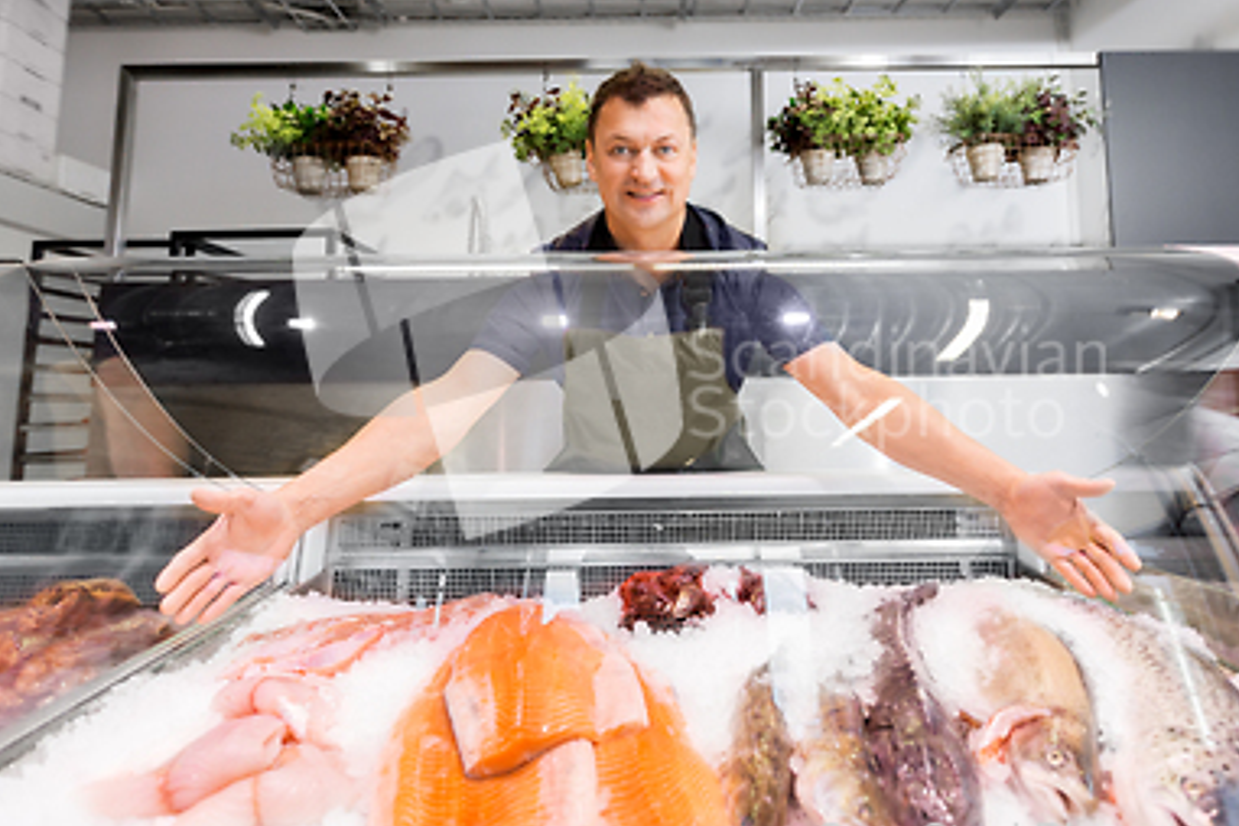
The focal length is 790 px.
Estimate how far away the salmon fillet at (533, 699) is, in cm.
79.8
